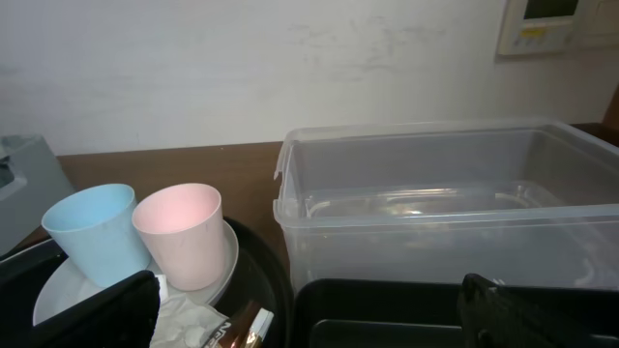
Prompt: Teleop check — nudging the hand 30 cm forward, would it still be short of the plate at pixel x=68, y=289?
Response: no

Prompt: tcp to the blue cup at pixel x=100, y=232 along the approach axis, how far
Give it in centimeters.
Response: around 15 cm

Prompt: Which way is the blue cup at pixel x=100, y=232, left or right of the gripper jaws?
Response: left

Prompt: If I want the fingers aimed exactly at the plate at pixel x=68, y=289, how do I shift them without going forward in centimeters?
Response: left by 24 cm / down by 16 cm

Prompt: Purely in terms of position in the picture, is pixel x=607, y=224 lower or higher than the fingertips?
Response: higher

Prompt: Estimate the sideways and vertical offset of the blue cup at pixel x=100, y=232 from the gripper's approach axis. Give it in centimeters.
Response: left by 18 cm / down by 9 cm

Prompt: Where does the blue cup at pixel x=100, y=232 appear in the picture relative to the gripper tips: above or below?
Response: above

